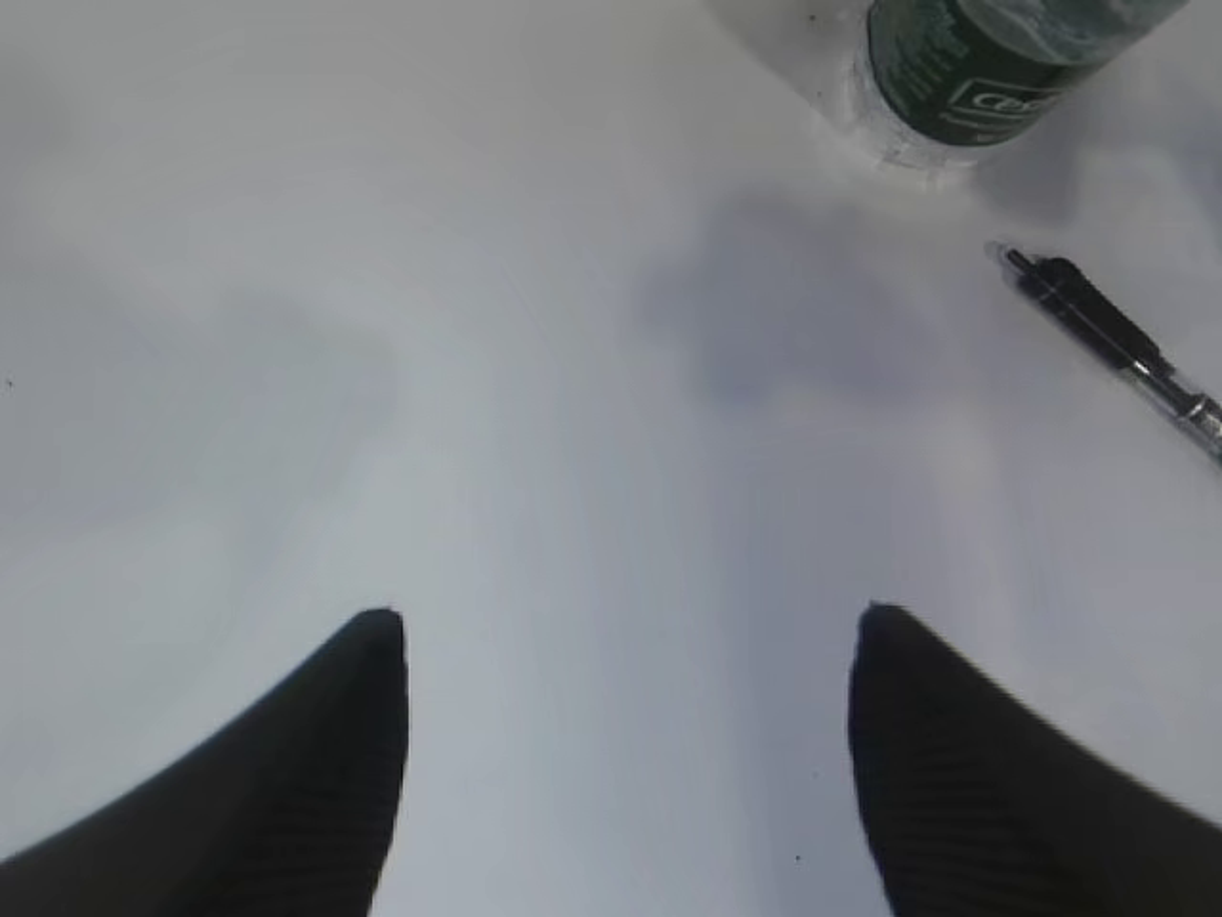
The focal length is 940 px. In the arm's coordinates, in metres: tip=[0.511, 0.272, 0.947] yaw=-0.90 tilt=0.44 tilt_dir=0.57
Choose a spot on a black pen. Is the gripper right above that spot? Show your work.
Black pen: at (1054, 285)
Spot straight below the gripper: (591, 566)
Offset right in the picture ≈ 0.146 m
Offset up in the picture ≈ 0.090 m
Picture right, in the arm's axes = (cos(yaw), sin(yaw)) = (cos(-0.90), sin(-0.90)) = (0.622, -0.783)
Picture up, in the arm's axes = (-sin(yaw), cos(yaw)) = (0.783, 0.622)
Move = offset right * picture right + offset up * picture up = 0.146 * (0.622, -0.783) + 0.090 * (0.783, 0.622) = (0.161, -0.058) m
Goal = tip + move = (0.511, 0.272) + (0.161, -0.058) = (0.672, 0.214) m
Length of the move = sqrt(0.161^2 + (-0.058)^2) = 0.171 m
Lined up (within 0.02 m)? 0.171 >= 0.02, so no
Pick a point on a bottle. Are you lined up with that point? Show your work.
Bottle: at (951, 77)
Spot straight below the gripper: (591, 566)
Offset right in the picture ≈ 0.095 m
Offset up in the picture ≈ 0.138 m
Picture right, in the arm's axes = (cos(yaw), sin(yaw)) = (cos(-0.90), sin(-0.90)) = (0.622, -0.783)
Picture up, in the arm's axes = (-sin(yaw), cos(yaw)) = (0.783, 0.622)
Move = offset right * picture right + offset up * picture up = 0.095 * (0.622, -0.783) + 0.138 * (0.783, 0.622) = (0.167, 0.011) m
Goal = tip + move = (0.511, 0.272) + (0.167, 0.011) = (0.678, 0.283) m
Length of the move = sqrt(0.167^2 + 0.011^2) = 0.167 m
Lined up (within 0.02 m)? 0.167 >= 0.02, so no
